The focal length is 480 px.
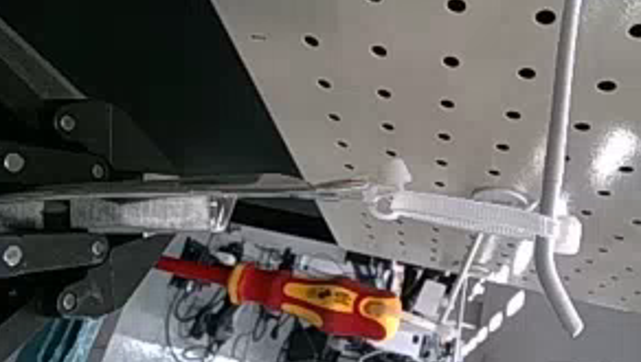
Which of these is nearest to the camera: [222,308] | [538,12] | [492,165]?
[538,12]

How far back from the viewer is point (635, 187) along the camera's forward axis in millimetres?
219

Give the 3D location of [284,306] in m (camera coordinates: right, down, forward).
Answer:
(-0.020, 0.070, 0.263)

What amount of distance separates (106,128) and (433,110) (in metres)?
0.137

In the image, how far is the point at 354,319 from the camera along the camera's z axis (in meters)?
0.248

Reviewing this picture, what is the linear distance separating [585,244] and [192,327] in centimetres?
206.5

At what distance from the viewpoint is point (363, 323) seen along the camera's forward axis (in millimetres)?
247

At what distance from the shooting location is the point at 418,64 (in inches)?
7.45

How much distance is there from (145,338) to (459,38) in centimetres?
197.8

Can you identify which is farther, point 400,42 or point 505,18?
point 400,42

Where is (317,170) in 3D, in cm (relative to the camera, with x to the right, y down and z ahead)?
(-0.1, -0.7, 32.3)

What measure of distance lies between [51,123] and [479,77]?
0.145 meters

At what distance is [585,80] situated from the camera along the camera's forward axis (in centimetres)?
16.6

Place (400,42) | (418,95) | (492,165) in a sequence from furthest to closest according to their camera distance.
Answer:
(492,165) → (418,95) → (400,42)

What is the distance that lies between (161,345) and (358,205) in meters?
1.878

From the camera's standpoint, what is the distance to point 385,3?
16.6cm

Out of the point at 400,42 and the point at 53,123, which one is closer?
the point at 53,123

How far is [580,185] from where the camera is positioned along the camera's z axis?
23.4 cm

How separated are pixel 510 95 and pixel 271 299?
0.165 metres

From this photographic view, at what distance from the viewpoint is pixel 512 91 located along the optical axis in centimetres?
18.5

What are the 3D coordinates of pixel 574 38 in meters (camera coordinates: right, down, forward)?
(0.059, -0.034, 0.107)

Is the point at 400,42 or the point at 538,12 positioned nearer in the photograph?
the point at 538,12

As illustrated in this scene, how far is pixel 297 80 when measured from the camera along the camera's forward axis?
0.749 ft
